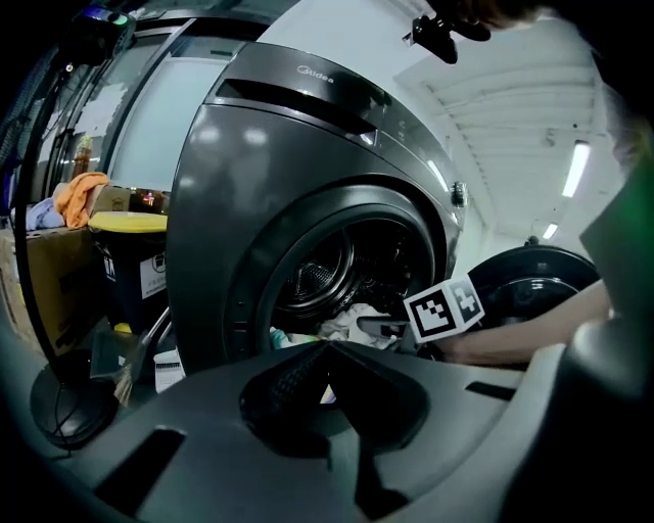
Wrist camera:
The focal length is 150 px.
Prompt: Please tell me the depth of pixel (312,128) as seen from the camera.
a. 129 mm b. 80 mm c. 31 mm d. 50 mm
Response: a

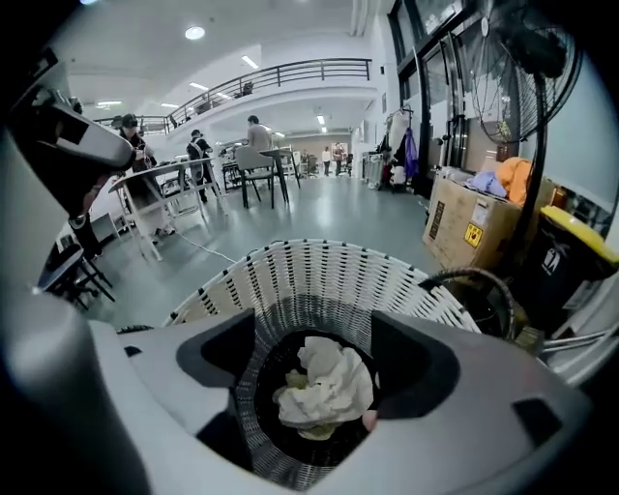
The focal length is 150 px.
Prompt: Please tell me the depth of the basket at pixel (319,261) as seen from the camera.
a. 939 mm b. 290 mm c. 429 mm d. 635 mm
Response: b

